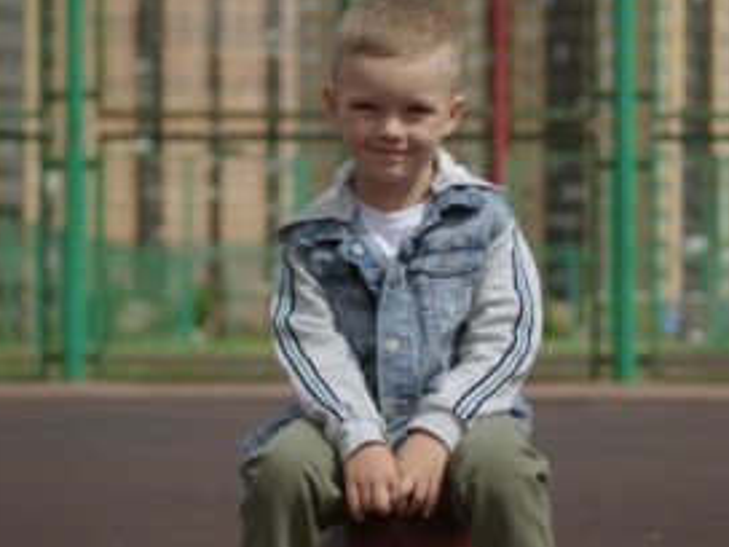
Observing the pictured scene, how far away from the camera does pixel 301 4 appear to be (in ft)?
60.8

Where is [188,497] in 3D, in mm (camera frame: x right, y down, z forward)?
(-599, 764, 6980)

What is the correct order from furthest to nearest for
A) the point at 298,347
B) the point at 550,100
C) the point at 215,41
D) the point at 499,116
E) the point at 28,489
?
the point at 215,41 > the point at 550,100 > the point at 499,116 > the point at 28,489 > the point at 298,347

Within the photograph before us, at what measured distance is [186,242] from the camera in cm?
2215

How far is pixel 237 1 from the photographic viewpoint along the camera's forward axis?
52672mm

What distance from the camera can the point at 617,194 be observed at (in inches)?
549

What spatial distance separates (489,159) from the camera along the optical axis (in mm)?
16142

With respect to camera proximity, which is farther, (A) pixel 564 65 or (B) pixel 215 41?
(B) pixel 215 41

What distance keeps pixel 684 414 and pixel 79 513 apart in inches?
221

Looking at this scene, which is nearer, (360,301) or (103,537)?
(360,301)

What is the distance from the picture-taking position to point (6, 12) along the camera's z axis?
1319 inches

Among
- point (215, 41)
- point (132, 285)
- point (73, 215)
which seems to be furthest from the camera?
point (215, 41)

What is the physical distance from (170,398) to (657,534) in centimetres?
735

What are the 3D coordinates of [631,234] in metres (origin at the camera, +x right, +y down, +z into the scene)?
(1.83, -0.27, 13.95)

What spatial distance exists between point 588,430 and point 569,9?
67.2 ft

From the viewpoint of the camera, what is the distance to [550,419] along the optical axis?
36.0 feet

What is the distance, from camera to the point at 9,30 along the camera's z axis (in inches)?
1307

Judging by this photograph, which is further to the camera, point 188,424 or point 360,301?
point 188,424

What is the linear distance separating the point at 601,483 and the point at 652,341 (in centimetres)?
770

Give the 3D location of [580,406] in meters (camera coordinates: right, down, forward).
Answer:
(1.30, 0.80, 12.26)

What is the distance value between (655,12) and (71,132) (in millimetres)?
4548

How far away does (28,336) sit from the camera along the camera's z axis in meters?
22.9

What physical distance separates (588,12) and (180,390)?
160 inches
